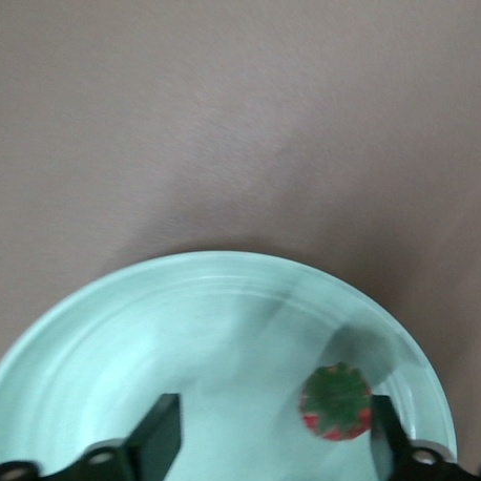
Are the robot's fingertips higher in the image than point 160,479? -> Yep
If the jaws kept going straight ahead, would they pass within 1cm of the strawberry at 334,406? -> Nope
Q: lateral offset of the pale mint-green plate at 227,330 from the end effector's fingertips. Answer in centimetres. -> 2.2cm left
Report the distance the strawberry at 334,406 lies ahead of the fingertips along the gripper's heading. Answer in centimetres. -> Approximately 0.8cm
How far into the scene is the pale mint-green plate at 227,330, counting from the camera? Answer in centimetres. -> Approximately 17.9cm
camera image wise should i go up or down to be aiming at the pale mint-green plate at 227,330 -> Up
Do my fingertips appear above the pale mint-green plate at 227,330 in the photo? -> Nope
